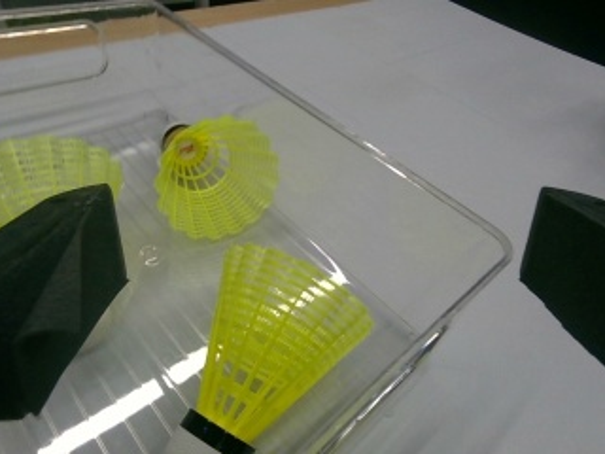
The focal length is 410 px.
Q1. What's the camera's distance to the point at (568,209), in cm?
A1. approx. 7.6 centimeters

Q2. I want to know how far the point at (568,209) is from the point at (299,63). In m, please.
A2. approx. 0.366 meters

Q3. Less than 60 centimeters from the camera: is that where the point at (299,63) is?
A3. yep

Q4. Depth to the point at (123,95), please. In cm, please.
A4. approx. 28.9 centimeters

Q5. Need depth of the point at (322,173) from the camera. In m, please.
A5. approx. 0.204 meters

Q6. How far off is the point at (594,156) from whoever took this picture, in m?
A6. approx. 0.359 meters

